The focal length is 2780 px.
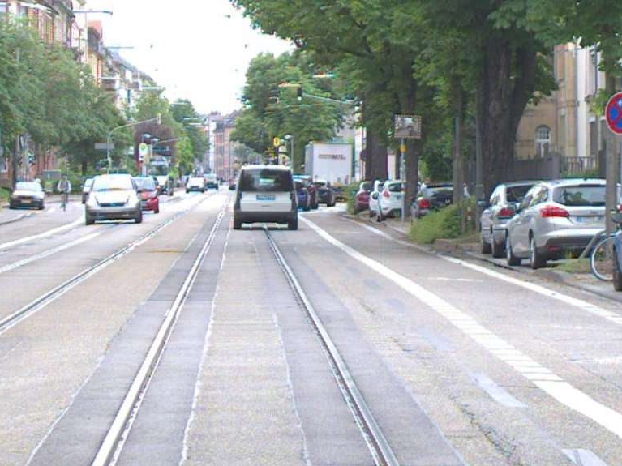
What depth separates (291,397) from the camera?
18318 millimetres

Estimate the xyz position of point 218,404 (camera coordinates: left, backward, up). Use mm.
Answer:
(588, -17700, -1088)

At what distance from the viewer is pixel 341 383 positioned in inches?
769

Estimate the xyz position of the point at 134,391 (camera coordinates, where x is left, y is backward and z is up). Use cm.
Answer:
(121, -1896, -107)

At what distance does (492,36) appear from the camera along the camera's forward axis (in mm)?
60081

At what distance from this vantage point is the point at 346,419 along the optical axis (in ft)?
55.1

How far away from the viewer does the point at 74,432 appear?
622 inches

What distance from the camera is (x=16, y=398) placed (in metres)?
18.1

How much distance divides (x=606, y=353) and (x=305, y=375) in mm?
4224

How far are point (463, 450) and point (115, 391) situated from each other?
4416 mm

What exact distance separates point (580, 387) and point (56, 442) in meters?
5.70

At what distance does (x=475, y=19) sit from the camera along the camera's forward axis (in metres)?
61.5

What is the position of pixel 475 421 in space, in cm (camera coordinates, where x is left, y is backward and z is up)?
(-99, -1673, -113)

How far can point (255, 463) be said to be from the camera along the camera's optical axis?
14423 millimetres

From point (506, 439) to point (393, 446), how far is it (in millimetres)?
767

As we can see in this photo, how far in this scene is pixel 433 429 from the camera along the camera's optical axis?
16234 millimetres
